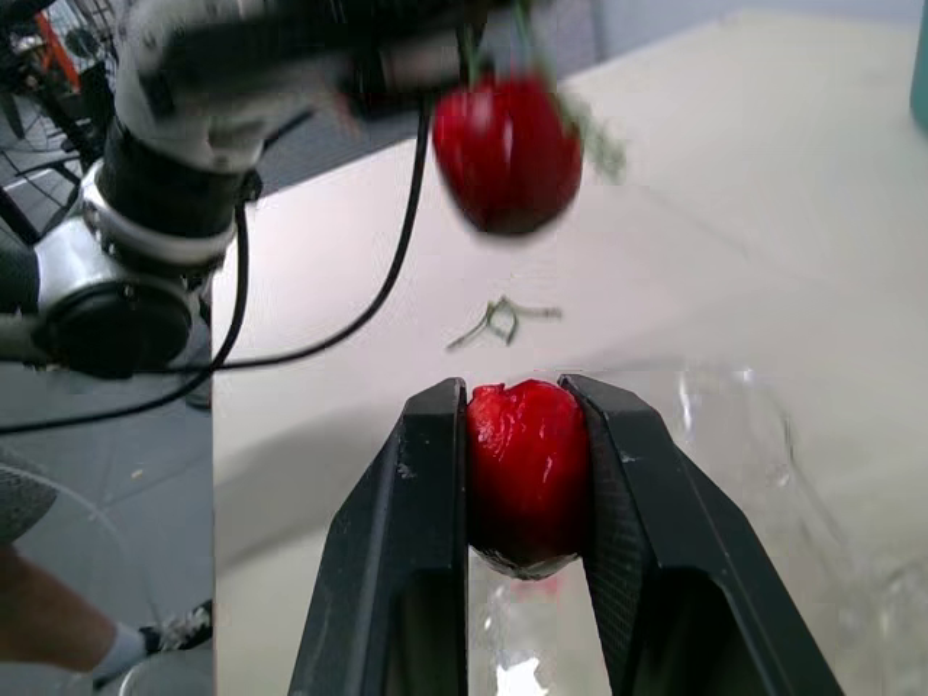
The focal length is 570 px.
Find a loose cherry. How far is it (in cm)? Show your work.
Location: (525, 466)
Endpoints: (528, 380), (528, 579)
Apparent size = 579 − 380 = 199 px
Real size ≈ 2.8 cm
Depth = focal length × real size / apparent size = 570 × 2.8 / 199 = 8.0 cm
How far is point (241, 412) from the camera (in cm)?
39.0
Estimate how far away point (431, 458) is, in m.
0.070
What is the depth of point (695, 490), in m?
0.065
